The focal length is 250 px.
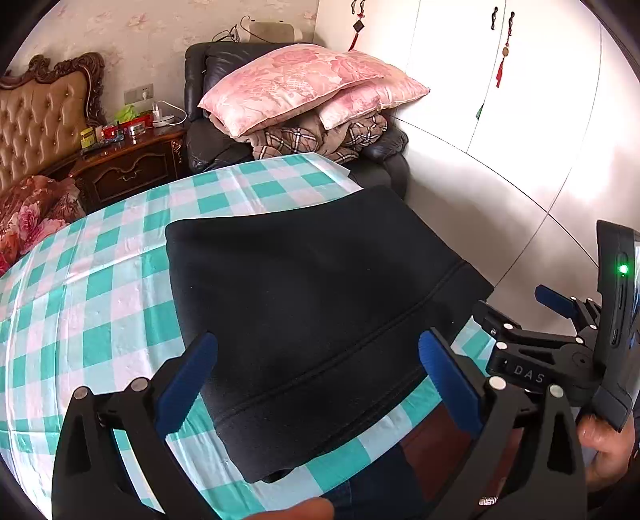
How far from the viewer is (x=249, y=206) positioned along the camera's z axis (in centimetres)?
42.7

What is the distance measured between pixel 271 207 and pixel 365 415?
0.364 metres

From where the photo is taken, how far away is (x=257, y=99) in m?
0.605

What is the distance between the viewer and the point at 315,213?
30.8cm

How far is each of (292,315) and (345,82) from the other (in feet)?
2.557

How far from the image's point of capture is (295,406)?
16.1 centimetres

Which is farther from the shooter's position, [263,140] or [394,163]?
[394,163]

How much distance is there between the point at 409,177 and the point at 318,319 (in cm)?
105.4

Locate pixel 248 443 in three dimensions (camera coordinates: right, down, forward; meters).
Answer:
(-0.052, 0.130, 0.139)

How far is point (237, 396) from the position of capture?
0.164 m

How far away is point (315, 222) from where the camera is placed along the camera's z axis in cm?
29.9

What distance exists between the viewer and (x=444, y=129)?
0.816m

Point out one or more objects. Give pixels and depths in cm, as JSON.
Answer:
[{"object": "black pants", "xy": [312, 304], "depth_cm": 22.6}, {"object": "nightstand", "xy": [128, 168], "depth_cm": 76.6}]

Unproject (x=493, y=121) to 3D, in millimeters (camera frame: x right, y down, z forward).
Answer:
(635, -521, 626)

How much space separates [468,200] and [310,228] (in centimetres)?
86.5

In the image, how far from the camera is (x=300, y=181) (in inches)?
19.81

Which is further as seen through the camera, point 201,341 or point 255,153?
point 255,153

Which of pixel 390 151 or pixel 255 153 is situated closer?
pixel 255 153
